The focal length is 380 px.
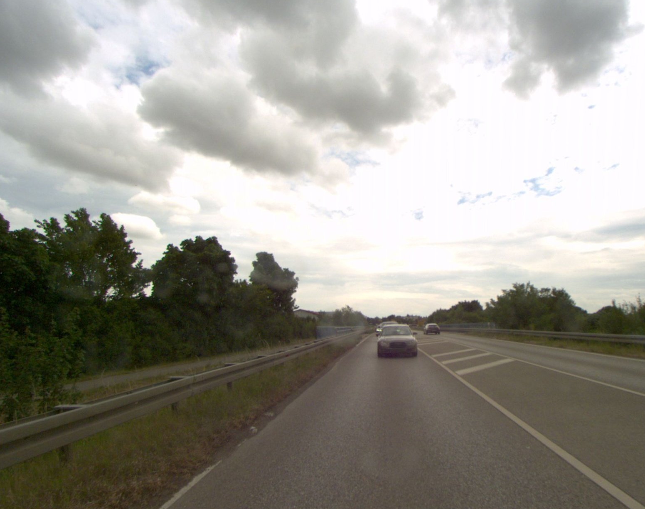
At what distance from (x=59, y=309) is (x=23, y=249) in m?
2.63

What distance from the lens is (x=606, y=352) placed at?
44.7ft

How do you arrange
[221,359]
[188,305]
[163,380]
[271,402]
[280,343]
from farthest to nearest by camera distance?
[280,343]
[188,305]
[221,359]
[163,380]
[271,402]

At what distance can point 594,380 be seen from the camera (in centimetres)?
826

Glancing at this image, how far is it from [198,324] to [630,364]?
851 inches

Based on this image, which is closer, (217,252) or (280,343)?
(217,252)

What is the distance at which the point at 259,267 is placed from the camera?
1226 inches

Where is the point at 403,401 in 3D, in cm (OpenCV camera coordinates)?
(166, 298, 718)

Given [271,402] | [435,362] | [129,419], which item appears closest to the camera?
[129,419]

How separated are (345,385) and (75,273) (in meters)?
15.5

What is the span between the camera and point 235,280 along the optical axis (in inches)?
1145

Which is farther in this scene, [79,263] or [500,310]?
[500,310]

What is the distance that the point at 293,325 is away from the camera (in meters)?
31.8

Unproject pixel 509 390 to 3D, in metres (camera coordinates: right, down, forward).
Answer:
(4.25, 3.02, 7.67)

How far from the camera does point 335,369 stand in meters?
13.0

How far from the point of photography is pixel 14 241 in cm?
1696

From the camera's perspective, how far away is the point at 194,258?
931 inches

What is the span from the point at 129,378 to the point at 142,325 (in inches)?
188

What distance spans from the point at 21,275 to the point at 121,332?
4.60 meters

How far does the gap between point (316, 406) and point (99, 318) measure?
15.7m

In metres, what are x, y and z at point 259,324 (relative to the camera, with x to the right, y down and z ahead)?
(-4.48, 5.17, 28.16)

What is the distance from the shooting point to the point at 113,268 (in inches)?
847
